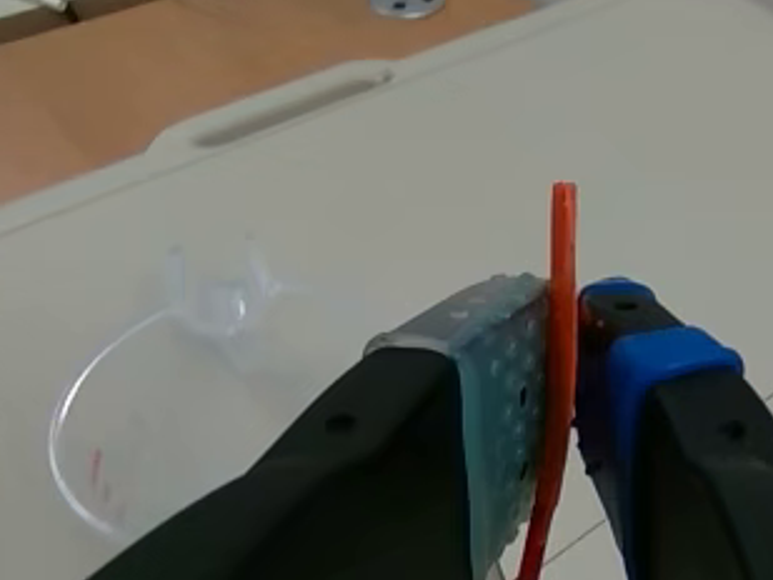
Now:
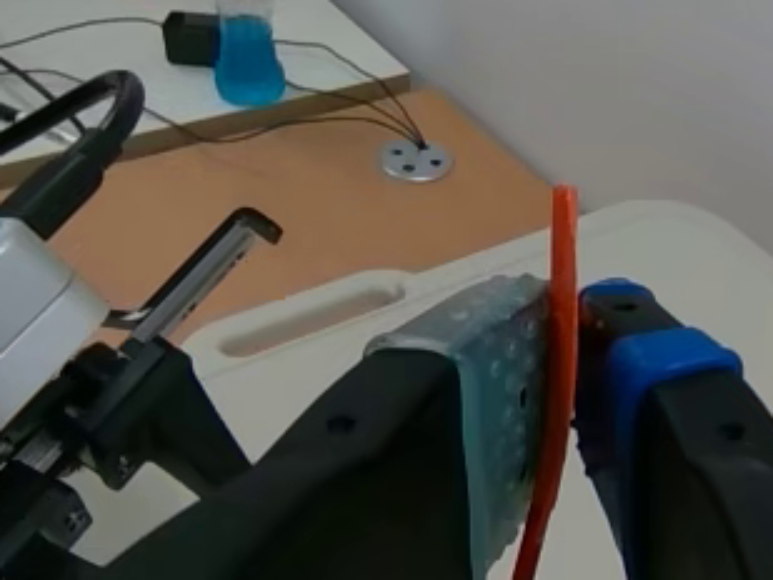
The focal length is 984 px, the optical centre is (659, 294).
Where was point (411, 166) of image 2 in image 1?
[402, 3]
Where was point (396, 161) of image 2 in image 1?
[386, 0]
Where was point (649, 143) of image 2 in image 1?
out of view
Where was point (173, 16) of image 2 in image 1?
out of view
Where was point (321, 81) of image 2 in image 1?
out of view
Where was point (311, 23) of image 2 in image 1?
out of view
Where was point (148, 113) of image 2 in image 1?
out of view
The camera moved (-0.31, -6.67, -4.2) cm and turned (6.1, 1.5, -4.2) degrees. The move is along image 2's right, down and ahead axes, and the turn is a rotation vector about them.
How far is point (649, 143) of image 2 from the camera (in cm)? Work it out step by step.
In image 1: out of view, so can't triangulate
Depth ≈ 89.3 cm
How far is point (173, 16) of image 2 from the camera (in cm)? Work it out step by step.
In image 1: out of view, so can't triangulate
Depth ≈ 102.0 cm
